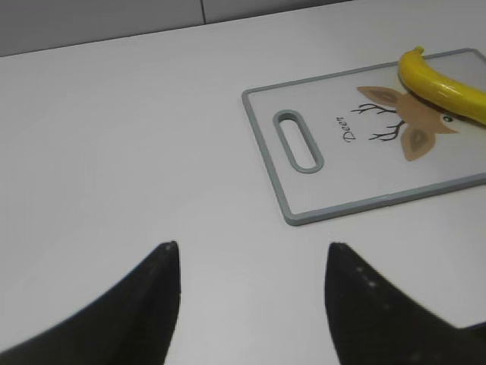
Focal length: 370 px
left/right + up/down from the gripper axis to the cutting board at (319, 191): Right 0.08 m, down 0.09 m
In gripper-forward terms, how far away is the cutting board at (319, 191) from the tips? Approx. 0.28 m
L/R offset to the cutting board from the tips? Right 0.08 m
